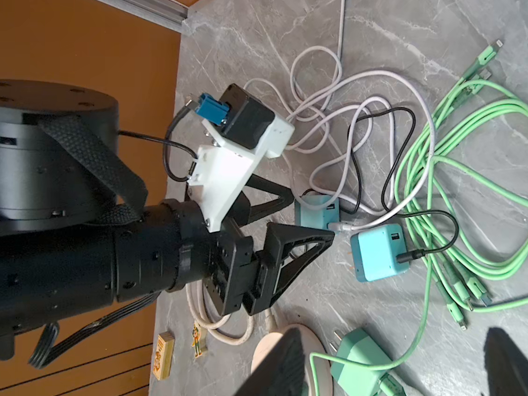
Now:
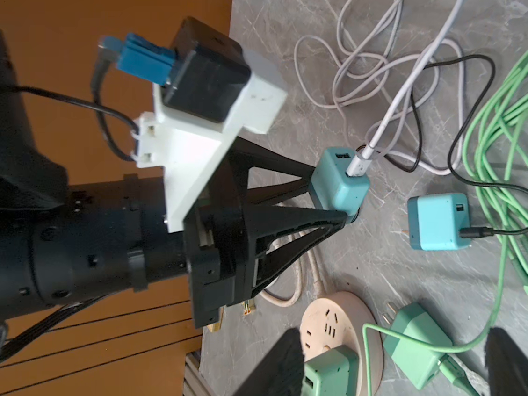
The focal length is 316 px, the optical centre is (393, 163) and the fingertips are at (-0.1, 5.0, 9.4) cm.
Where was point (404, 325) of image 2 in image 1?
[348, 350]
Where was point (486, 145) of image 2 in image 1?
[412, 182]
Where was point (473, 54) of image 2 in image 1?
[398, 107]
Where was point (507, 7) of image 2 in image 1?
[425, 65]
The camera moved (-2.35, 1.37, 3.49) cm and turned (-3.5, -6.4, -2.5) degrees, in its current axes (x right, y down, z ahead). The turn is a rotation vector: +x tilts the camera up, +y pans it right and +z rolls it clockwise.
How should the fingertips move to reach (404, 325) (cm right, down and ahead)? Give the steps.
Same point in image 1: (348, 350)
Lens distortion: small
Without the rotation = (348, 350) rotated by (3.5, 6.4, 2.5) degrees = (377, 322)
Disparity in x = 377 - 404 = -27 px
Pixels from centre = 377 - 393 = -16 px
Depth = (focal length * move right - pixels from centre * move ahead) / disparity = (316 * (-2.35) - (-16) * 3.49) / (-27) = (-742.6 - (-55.84)) / (-27) = -686.76 / (-27) = 25.4 cm
Right of the camera: about 0.9 cm
Down from the camera: about 12.2 cm
From the fingertips = (right, down, depth) - fingertips = (0.9, 12.2, 25.4) - (-0.1, 5.0, 9.4) = (1.0, 7.2, 16.0) cm
Between the fingers? no
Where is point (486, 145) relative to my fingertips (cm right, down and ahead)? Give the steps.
Same point in image 1: (412, 182)
Lens distortion: small
Without the rotation = (412, 182) rotated by (3.5, 6.4, 2.5) degrees = (447, 164)
Disparity in x = 447 - 486 = -39 px
Pixels from centre = 447 - 393 = 54 px
Depth = (focal length * move right - pixels from centre * move ahead) / disparity = (316 * (-2.35) - 54 * 3.49) / (-39) = (-742.6 - 188.46) / (-39) = -931.06 / (-39) = 23.9 cm
Right of the camera: about 7.0 cm
Down from the camera: about -1.2 cm
From the fingertips = (right, down, depth) - fingertips = (7.0, -1.2, 23.9) - (-0.1, 5.0, 9.4) = (7.1, -6.2, 14.5) cm
Between the fingers? no
